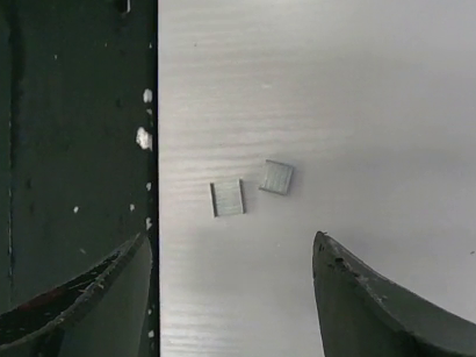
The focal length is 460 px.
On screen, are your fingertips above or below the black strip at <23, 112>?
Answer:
Below
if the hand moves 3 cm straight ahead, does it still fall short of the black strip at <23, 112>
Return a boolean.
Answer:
True
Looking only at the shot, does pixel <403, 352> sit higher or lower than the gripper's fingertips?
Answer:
Lower
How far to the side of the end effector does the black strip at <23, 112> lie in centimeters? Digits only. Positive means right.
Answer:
-9.1
